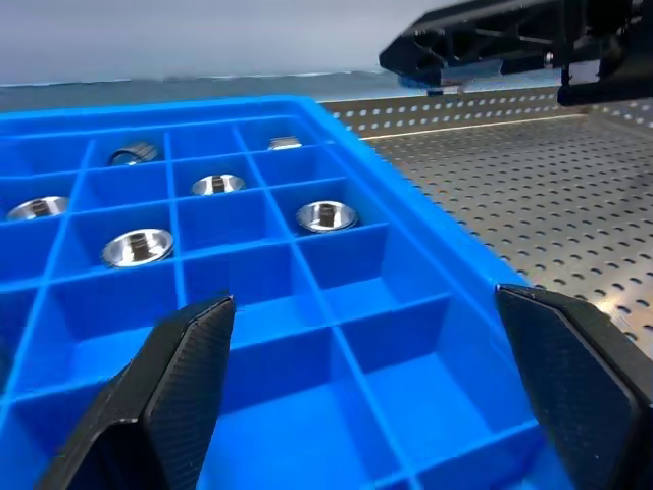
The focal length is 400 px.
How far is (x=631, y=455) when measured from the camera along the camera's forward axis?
60mm

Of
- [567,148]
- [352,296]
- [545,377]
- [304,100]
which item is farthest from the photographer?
[567,148]

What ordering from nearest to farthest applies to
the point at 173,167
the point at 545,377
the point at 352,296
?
the point at 545,377 < the point at 352,296 < the point at 173,167

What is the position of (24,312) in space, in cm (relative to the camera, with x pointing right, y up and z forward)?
(-12.2, -2.7, 16.0)

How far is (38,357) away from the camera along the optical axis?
0.456ft

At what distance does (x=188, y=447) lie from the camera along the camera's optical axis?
70mm

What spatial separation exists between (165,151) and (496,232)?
24.3 centimetres

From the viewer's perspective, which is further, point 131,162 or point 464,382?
point 131,162

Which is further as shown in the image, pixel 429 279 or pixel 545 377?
pixel 429 279

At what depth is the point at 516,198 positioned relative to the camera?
1.123ft

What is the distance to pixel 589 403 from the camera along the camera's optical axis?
0.220ft

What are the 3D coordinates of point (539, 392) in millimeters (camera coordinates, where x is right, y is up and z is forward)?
(44, -30, 83)

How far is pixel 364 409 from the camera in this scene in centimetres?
13.0

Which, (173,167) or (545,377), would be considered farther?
(173,167)

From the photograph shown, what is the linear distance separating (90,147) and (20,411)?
198 millimetres

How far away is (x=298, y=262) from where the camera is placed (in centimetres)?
18.3

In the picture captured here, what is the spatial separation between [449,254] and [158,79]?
54.3 centimetres

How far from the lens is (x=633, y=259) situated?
27.7 centimetres

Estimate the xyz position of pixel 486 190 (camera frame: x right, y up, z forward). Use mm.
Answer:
(139, 50, 352)

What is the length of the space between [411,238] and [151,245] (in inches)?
4.98

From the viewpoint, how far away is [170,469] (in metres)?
0.06

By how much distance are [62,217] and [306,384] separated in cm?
14.4

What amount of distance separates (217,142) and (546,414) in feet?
0.93
